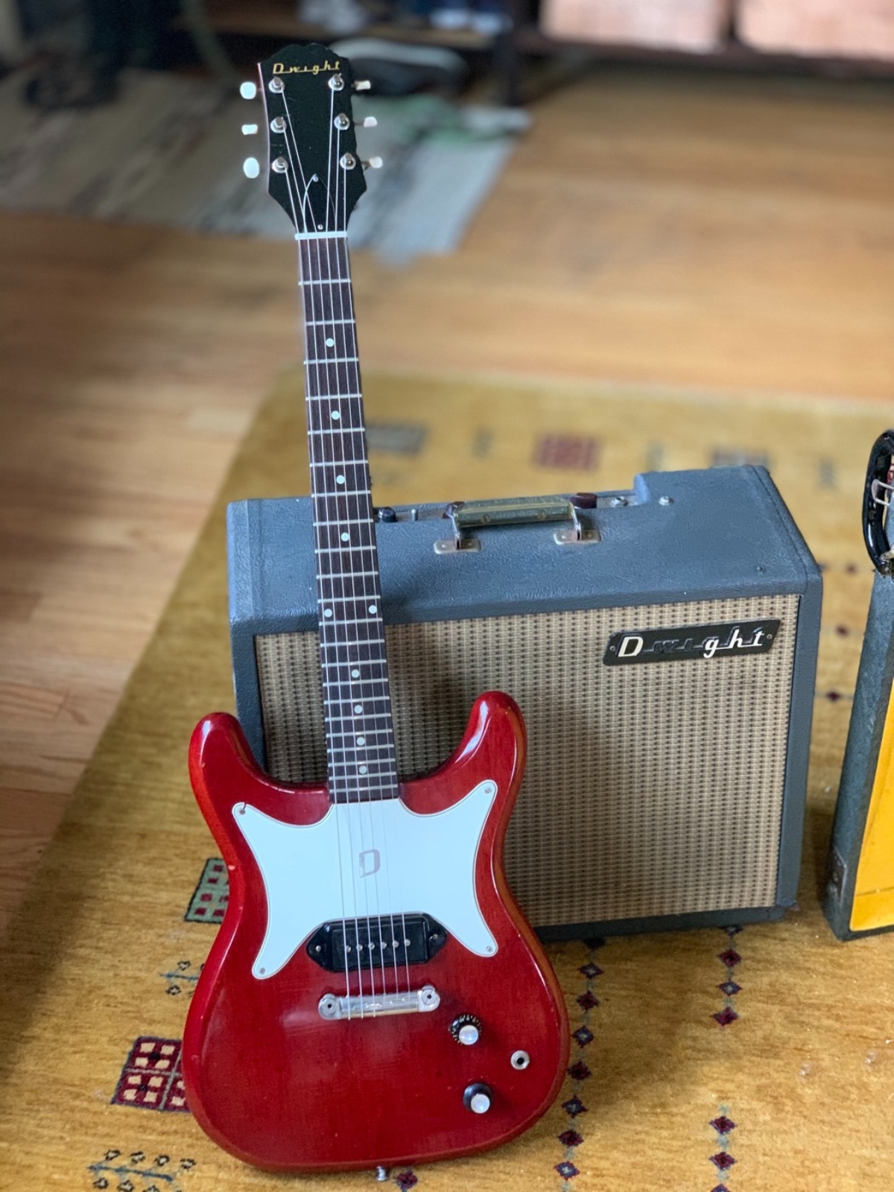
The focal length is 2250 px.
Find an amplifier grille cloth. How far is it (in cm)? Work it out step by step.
Pixel: (594, 748)
Opposite edges: (260, 667), (780, 800)
Size in the image = √((780 - 260)² + (800 - 667)²) = 537 px
Real size ≈ 47.6 cm
Distance from the camera = focal length × real size / size in the image = 2250 × 47.6 / 537 = 199.4 cm
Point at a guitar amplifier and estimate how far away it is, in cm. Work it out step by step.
Pixel: (587, 671)
Opposite edges: (229, 562), (806, 762)
Size in the image = √((806 - 229)² + (762 - 562)²) = 611 px
Real size ≈ 53.5 cm
Distance from the camera = focal length × real size / size in the image = 2250 × 53.5 / 611 = 197.0 cm
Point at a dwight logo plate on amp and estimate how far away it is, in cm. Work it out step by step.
Pixel: (690, 643)
Opposite edges: (607, 652), (778, 631)
Size in the image = √((778 - 607)² + (652 - 631)²) = 172 px
Real size ≈ 14.9 cm
Distance from the camera = focal length × real size / size in the image = 2250 × 14.9 / 172 = 194.9 cm
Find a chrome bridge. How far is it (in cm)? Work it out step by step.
Pixel: (379, 1004)
Opposite edges: (319, 1009), (440, 999)
Size in the image = √((440 - 319)² + (1009 - 999)²) = 121 px
Real size ≈ 10.1 cm
Distance from the camera = focal length × real size / size in the image = 2250 × 10.1 / 121 = 187.8 cm
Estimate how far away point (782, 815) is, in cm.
206.5
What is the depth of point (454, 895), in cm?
187.5
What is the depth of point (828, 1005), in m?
2.06
